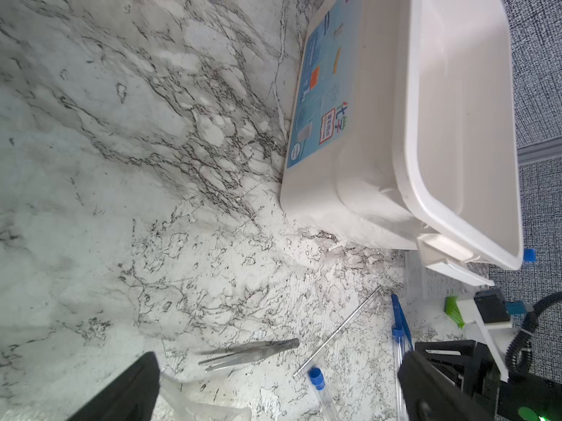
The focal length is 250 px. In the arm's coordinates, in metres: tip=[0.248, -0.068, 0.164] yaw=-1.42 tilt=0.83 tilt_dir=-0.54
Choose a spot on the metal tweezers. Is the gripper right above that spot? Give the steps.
Metal tweezers: pixel (259, 350)
Spot straight below the gripper: (175, 307)
Offset right in the image: about 0.088 m
Offset up in the image: about -0.050 m
Image right, in the arm's axes = (cos(yaw), sin(yaw)) = (cos(-1.42), sin(-1.42)) = (0.150, -0.989)
Image up, in the arm's axes = (-sin(yaw), cos(yaw)) = (0.989, 0.150)
Move = offset right * image right + offset up * image up = 0.088 * (0.150, -0.989) + (-0.050) * (0.989, 0.150) = (-0.036, -0.095) m
Goal = tip + move = (0.248, -0.068) + (-0.036, -0.095) = (0.212, -0.163) m
Length of the move = sqrt((-0.036)^2 + (-0.095)^2) = 0.102 m
Lined up (within 0.02 m)? 0.102 >= 0.02, so no
